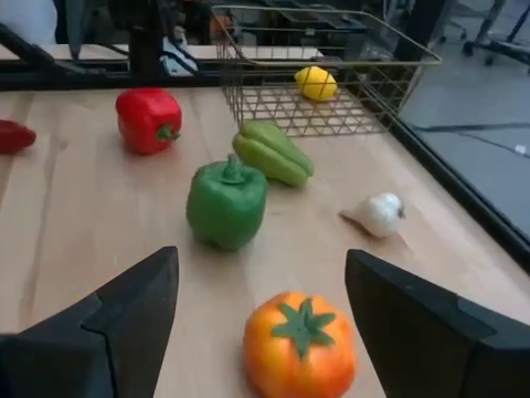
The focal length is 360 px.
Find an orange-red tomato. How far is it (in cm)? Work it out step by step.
Pixel: (298, 338)
Opposite edges: (243, 344), (352, 344)
Size in pixels = 352 − 243 = 109 px
Real size ≈ 7.5 cm
Depth = focal length × real size / size in pixels = 360 × 7.5 / 109 = 24.8 cm
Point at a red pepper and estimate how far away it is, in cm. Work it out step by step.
Pixel: (148, 110)
Opposite edges: (145, 87), (153, 152)
Size in pixels = √((153 − 145)² + (152 − 87)²) = 65 px
Real size ≈ 7.9 cm
Depth = focal length × real size / size in pixels = 360 × 7.9 / 65 = 43.8 cm
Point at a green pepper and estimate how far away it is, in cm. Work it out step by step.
Pixel: (230, 186)
Opposite edges: (216, 245), (236, 157)
Size in pixels = √((236 − 216)² + (245 − 157)²) = 90 px
Real size ≈ 8.5 cm
Depth = focal length × real size / size in pixels = 360 × 8.5 / 90 = 34.0 cm
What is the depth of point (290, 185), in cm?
43.6
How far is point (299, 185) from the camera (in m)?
0.43
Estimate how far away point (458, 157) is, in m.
2.16
